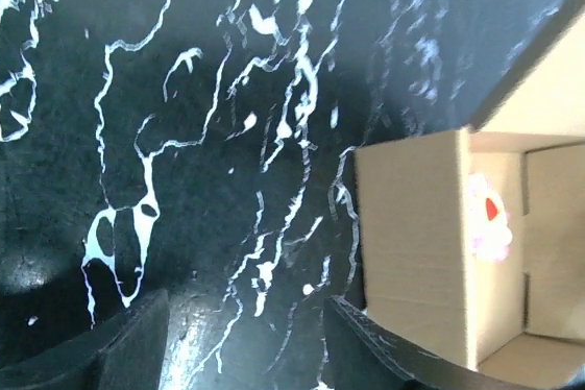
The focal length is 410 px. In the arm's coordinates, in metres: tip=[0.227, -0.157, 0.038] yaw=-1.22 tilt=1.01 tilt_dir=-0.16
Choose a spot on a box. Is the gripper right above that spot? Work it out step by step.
Box: at (458, 250)
Spot straight below the gripper: (200, 294)
Offset right in the picture ≈ 0.108 m
Offset up in the picture ≈ 0.020 m
Picture right, in the arm's axes = (cos(yaw), sin(yaw)) = (cos(-1.22), sin(-1.22)) = (0.344, -0.939)
Picture up, in the arm's axes = (-sin(yaw), cos(yaw)) = (0.939, 0.344)
Move = offset right · picture right + offset up · picture up = 0.108 · (0.344, -0.939) + 0.020 · (0.939, 0.344) = (0.056, -0.095) m
New position = tip + move = (0.227, -0.157) + (0.056, -0.095) = (0.283, -0.252) m
Length of the move = √(0.056² + (-0.095)²) = 0.110 m
Lined up (within 0.02 m)? 0.110 ≥ 0.02, so no
